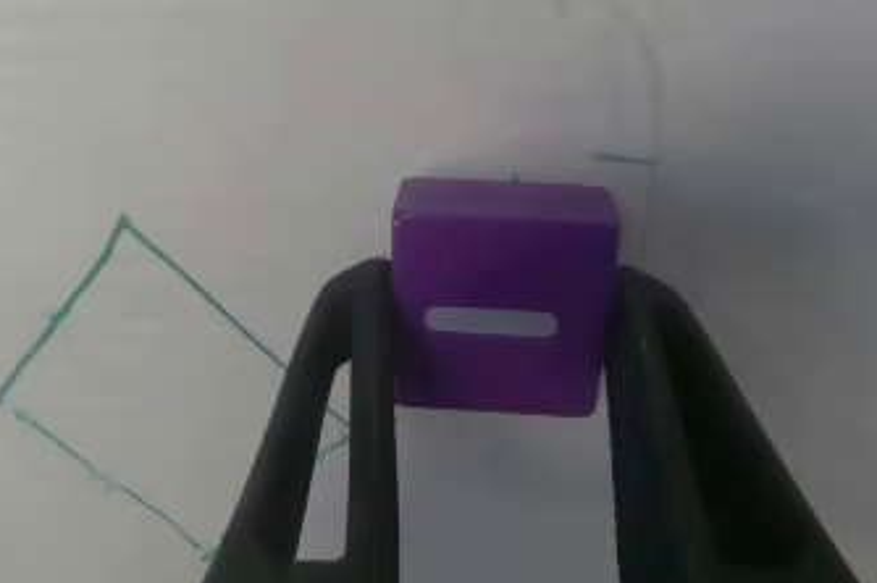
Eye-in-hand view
Input: Not the length, the width: how wide is the block at x=502, y=258?
Output: approx. 2.9 centimetres
Input: What depth does the camera see the block at x=502, y=258 at?
Output: approx. 11.2 centimetres
